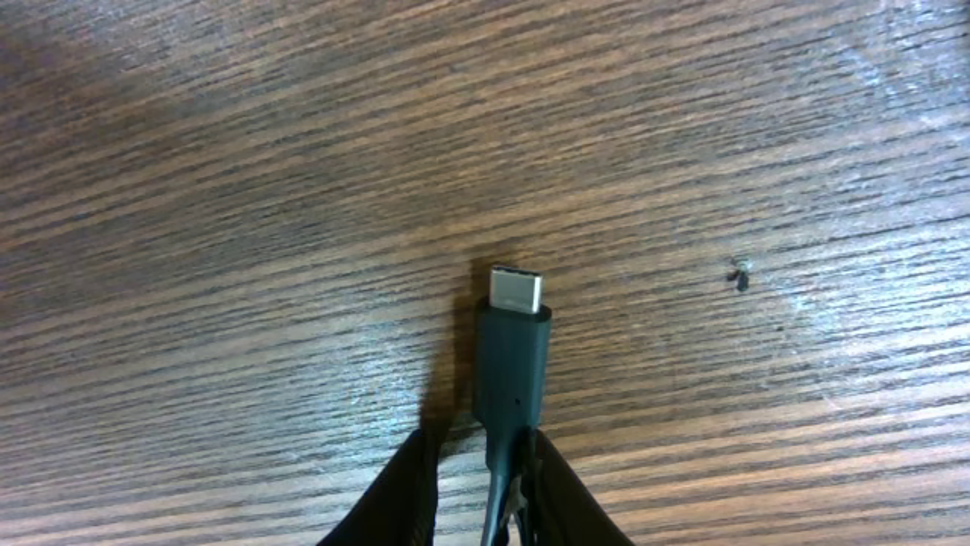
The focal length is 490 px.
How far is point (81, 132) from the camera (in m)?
0.078
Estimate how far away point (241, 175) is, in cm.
7.9
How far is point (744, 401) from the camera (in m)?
0.088
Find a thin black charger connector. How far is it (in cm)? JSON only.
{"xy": [513, 317], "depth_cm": 8.1}
